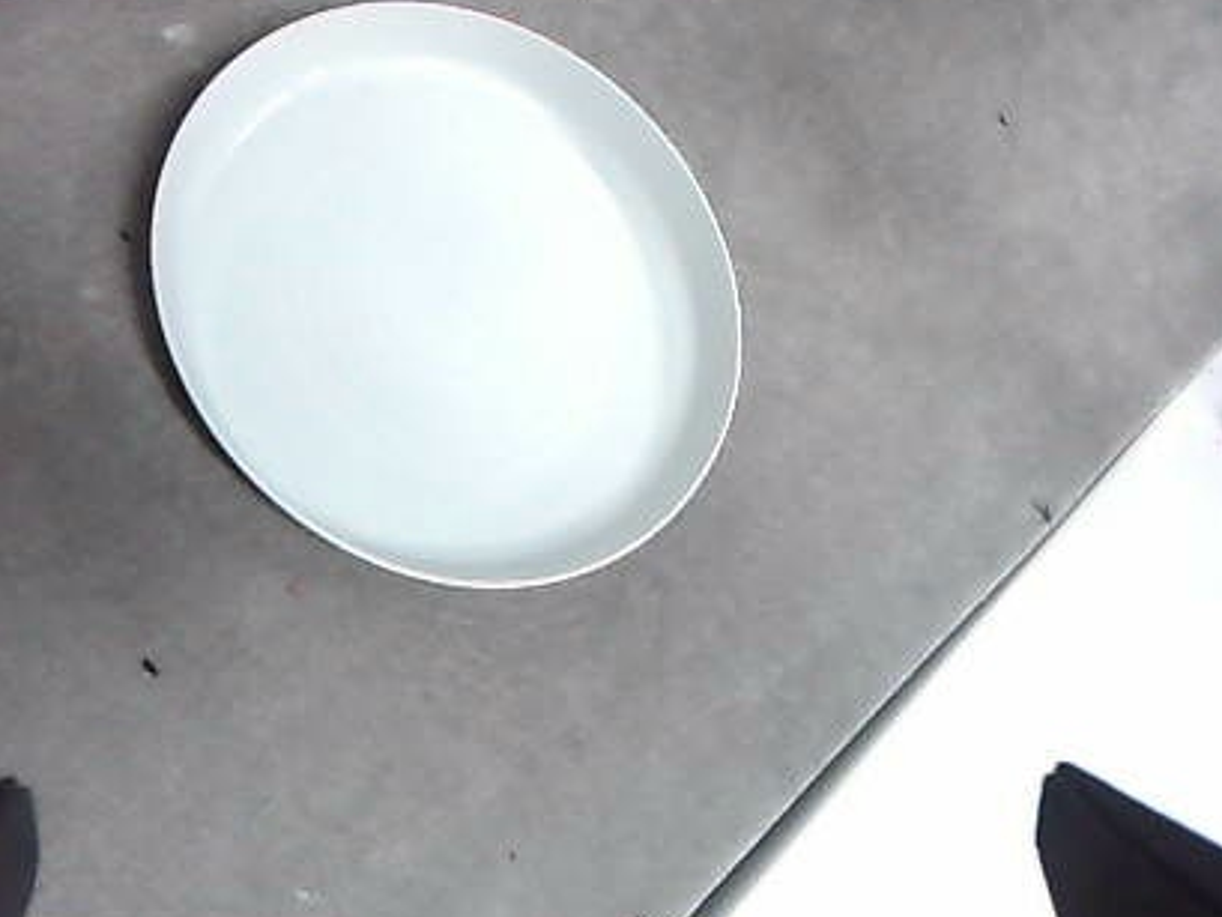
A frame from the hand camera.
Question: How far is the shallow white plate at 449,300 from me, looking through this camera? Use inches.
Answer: 16.6 inches.

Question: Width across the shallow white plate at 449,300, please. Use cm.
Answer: 18.8 centimeters.

